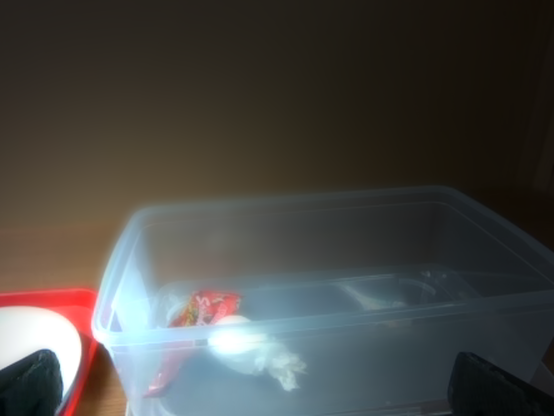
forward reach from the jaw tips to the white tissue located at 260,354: 11.6 centimeters
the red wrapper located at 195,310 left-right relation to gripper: left
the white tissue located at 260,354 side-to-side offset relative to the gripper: right: 0.3 centimeters
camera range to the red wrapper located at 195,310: 38.6 centimeters
